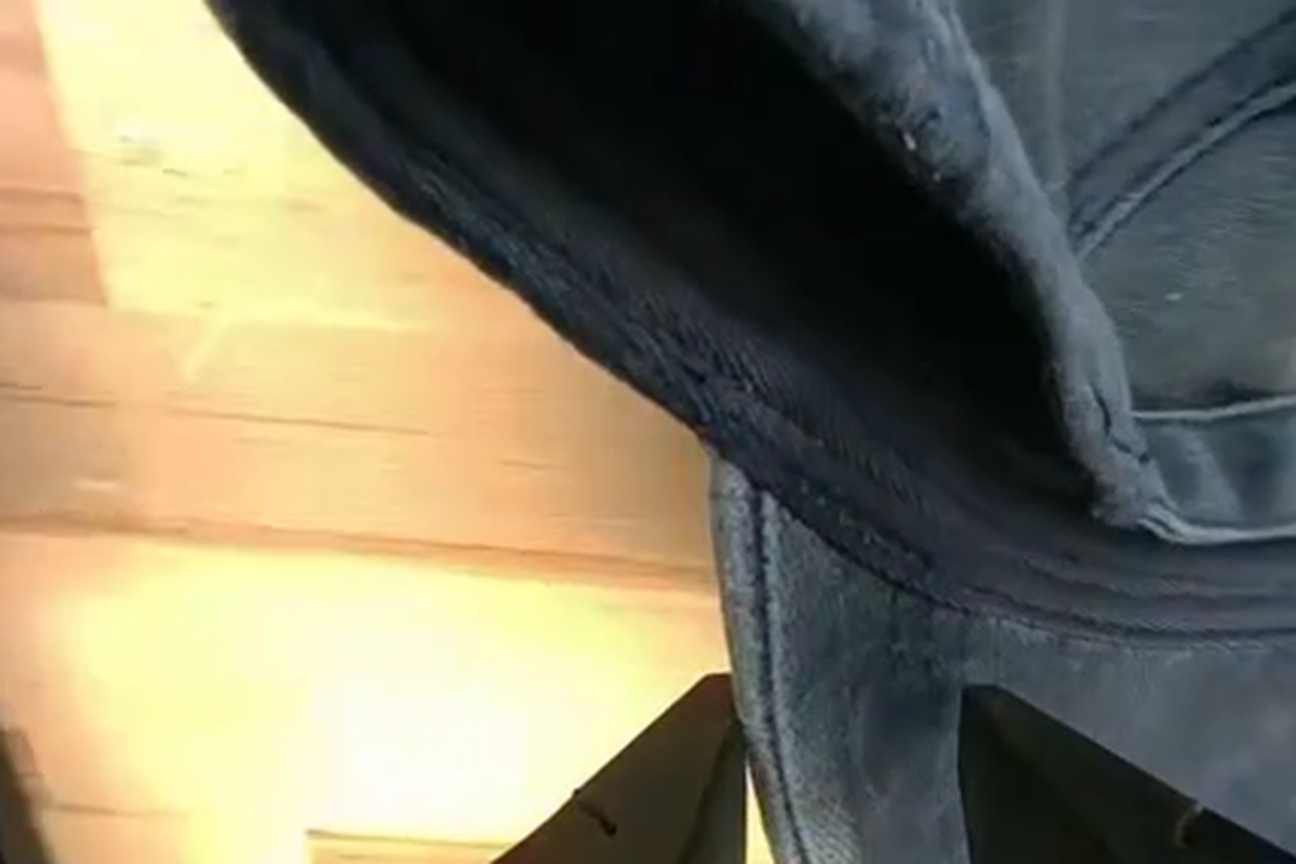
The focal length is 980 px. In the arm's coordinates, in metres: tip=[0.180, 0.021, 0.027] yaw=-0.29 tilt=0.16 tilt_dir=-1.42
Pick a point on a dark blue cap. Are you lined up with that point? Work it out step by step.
Dark blue cap: at (844, 759)
Going straight down, the gripper lands at: (864, 714)
Gap right in the image ≈ -0.001 m
Gap up in the image ≈ -0.006 m
Image right, in the arm's axes = (cos(yaw), sin(yaw)) = (cos(-0.29), sin(-0.29)) = (0.958, -0.286)
Image up, in the arm's axes = (-sin(yaw), cos(yaw)) = (0.286, 0.958)
Move = gap right · image right + gap up · image up = -0.001 · (0.958, -0.286) + (-0.006) · (0.286, 0.958) = (-0.003, -0.005) m
Goal = tip + move = (0.180, 0.021) + (-0.003, -0.005) = (0.177, 0.016) m
Length of the move = √((-0.003)² + (-0.005)²) = 0.006 m
Lined up (within 0.02 m)? 0.006 < 0.02, so yes
